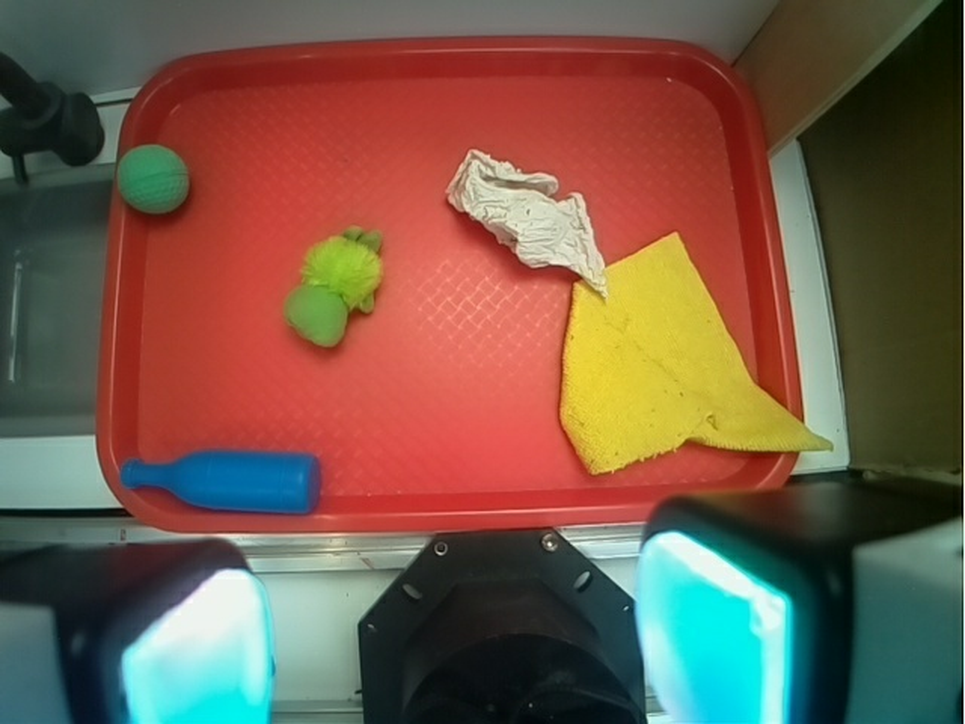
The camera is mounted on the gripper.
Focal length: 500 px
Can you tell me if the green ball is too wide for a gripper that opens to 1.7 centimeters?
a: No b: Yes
b: Yes
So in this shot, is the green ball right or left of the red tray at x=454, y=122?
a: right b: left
b: left
